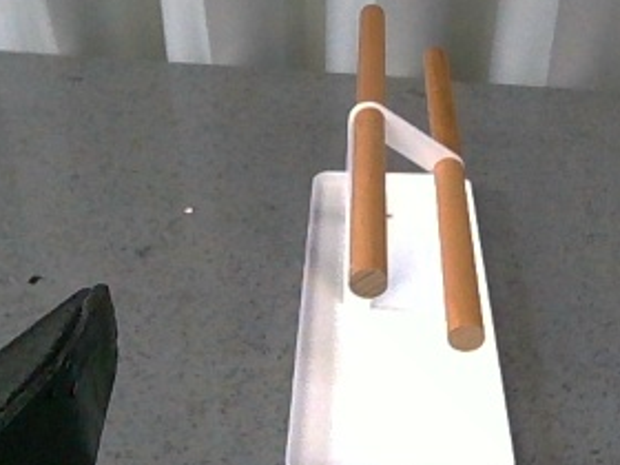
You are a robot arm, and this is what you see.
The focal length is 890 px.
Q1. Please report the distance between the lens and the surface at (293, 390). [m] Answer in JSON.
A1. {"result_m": 0.461}

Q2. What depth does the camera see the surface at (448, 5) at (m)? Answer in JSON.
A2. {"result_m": 0.704}

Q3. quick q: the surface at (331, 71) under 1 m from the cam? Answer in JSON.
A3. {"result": true}

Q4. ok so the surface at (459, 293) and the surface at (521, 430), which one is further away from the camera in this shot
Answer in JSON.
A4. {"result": "surface at (521, 430)"}

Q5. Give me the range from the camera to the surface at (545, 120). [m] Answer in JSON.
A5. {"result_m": 0.688}

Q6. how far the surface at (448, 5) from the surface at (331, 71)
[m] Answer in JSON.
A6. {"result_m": 0.122}

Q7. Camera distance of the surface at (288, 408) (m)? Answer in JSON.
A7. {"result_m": 0.453}

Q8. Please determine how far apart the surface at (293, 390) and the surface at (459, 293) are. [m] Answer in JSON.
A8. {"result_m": 0.136}

